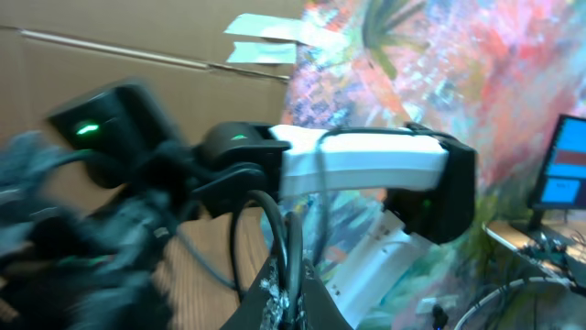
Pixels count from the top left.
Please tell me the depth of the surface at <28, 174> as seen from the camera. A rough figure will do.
141 mm
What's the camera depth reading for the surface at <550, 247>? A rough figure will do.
1104 mm
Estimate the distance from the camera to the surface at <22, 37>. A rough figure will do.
617 mm
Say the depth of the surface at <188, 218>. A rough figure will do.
260 mm
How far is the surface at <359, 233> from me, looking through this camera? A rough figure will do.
1147 mm
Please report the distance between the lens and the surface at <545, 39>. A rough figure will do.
1026 mm
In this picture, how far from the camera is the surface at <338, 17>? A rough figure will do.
798 mm
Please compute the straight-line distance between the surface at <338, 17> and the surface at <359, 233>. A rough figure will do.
757 mm
